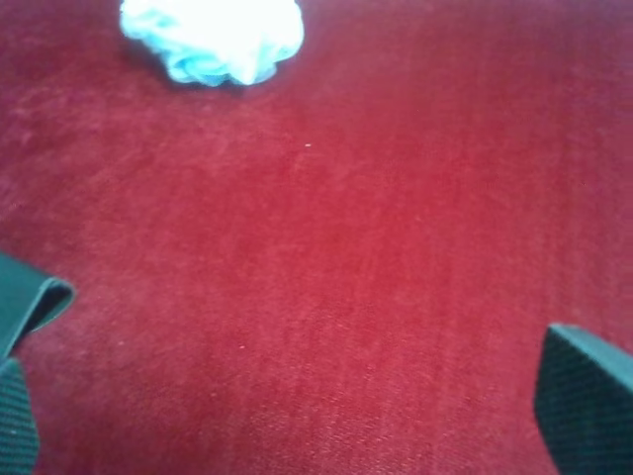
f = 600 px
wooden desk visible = No
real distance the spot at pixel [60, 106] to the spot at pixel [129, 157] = 0.087 m
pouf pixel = [213, 35]
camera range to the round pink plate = Round pink plate not found
